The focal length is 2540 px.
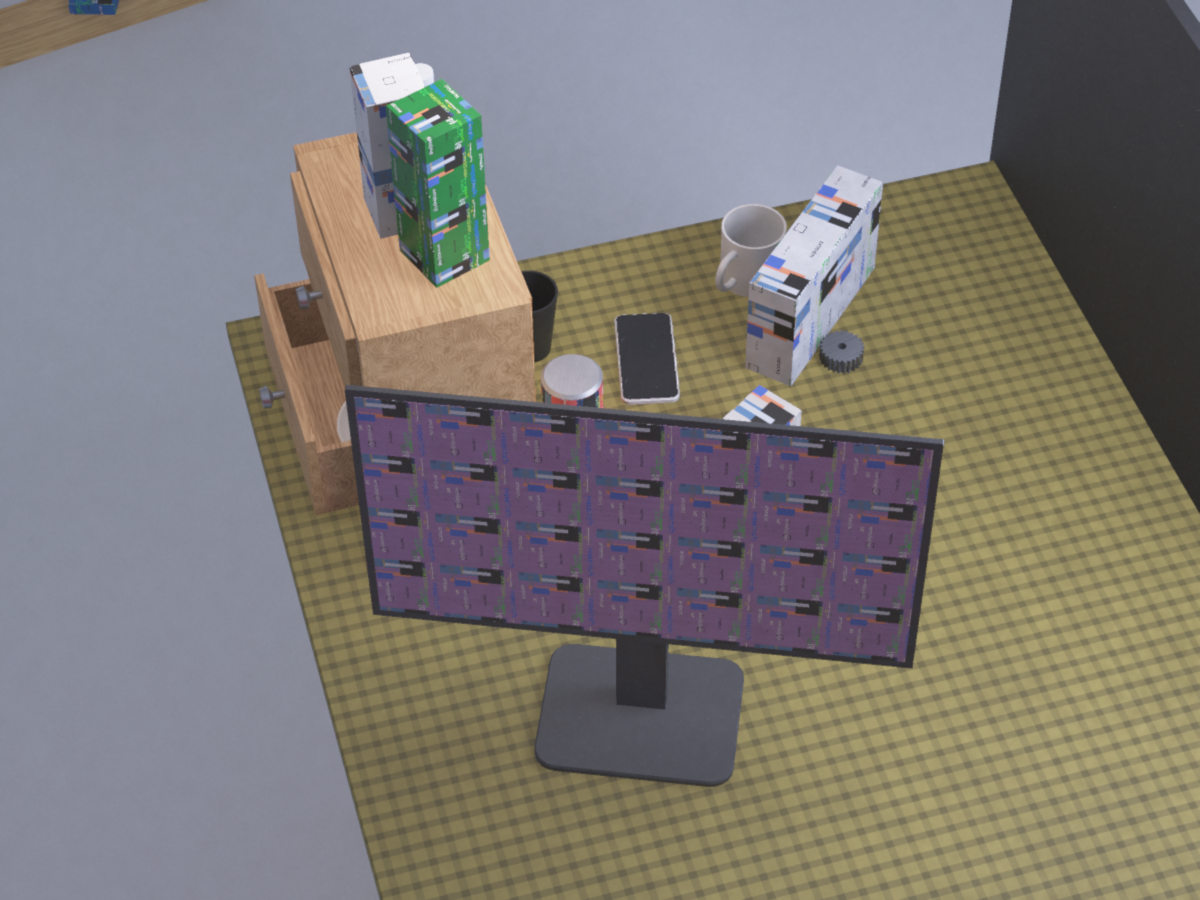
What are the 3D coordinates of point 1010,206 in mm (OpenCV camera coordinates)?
(543, -322, 3359)

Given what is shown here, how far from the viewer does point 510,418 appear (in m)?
2.47

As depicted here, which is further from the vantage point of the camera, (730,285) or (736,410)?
(730,285)

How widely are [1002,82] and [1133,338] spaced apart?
1.432 ft

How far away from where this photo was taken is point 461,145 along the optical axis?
2.70 m

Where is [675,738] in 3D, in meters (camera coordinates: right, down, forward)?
(0.083, 0.317, 2.792)

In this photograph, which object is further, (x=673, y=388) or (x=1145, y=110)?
(x=673, y=388)

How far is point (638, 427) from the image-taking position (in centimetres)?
245.4

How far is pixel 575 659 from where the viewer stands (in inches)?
112.78

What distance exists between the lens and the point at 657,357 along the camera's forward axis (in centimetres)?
317.4

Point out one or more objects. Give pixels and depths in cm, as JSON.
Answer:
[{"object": "monitor", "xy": [643, 555], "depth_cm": 260.1}, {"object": "box", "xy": [812, 275], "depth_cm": 306.3}]

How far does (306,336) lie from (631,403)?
416 mm

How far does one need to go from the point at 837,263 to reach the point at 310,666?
1.22 metres

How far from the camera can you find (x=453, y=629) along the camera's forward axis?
9.537 ft

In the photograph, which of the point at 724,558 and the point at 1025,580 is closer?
the point at 724,558

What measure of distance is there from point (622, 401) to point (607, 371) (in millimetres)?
56

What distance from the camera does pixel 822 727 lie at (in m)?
2.81

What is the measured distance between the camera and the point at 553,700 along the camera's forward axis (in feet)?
9.28
